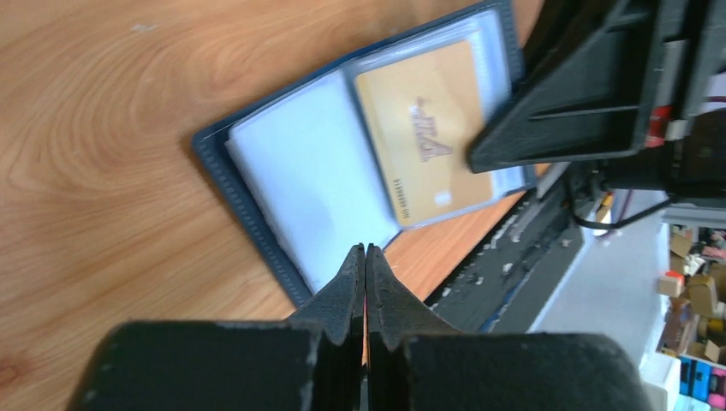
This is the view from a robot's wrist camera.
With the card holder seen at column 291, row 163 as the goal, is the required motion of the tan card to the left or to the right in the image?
left

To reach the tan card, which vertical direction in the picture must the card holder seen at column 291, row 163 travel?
up

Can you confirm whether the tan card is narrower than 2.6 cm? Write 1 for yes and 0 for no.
0

